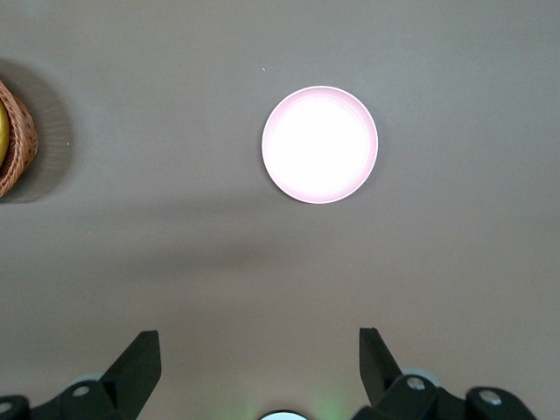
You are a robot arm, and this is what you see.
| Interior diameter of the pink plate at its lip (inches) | 7.2 |
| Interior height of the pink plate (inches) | 0.5 |
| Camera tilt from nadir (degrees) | 11 |
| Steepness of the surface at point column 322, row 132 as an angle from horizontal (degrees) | 0 |
